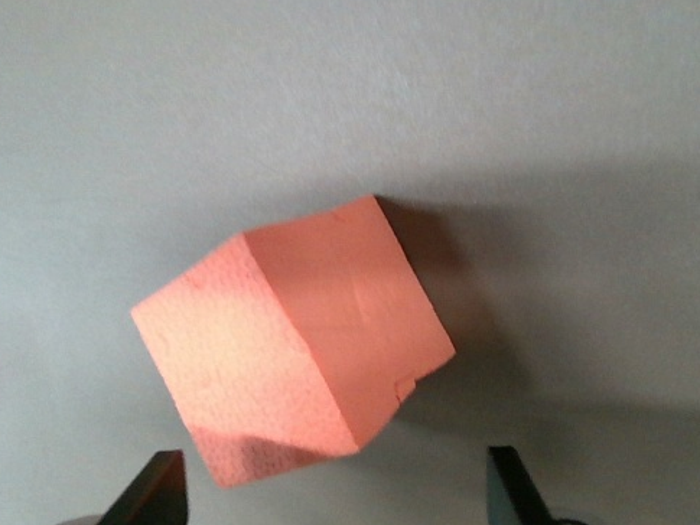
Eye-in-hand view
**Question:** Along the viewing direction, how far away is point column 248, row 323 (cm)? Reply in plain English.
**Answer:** It's about 13.7 cm away.

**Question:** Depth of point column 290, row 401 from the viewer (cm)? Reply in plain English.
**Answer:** Close to 13.5 cm.

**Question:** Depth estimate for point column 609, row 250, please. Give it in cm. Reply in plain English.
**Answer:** I'd estimate 14.8 cm.

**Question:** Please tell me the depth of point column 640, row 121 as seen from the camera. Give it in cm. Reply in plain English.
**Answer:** That's 13.7 cm.

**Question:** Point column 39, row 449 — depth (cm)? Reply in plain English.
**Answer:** 35.0 cm from the camera.

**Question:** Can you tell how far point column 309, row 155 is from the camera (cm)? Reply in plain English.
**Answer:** Point column 309, row 155 sits about 19.3 cm away.

